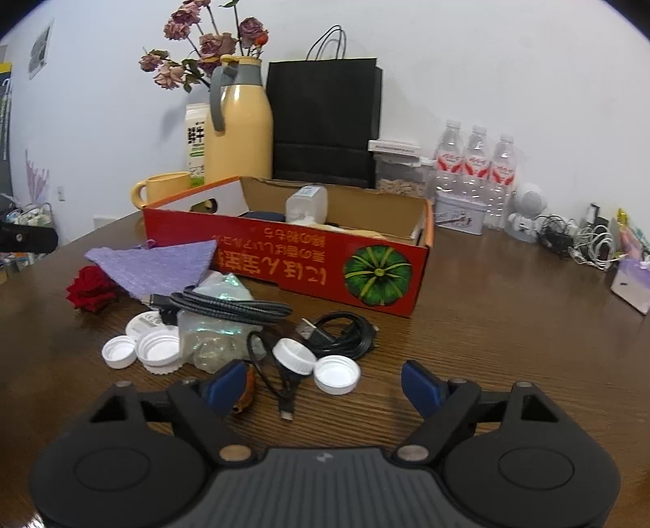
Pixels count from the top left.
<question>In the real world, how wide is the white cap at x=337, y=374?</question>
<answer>Probably around 3.1 cm.</answer>
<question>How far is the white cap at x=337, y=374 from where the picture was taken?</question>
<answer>19.2 cm, roughly.</answer>
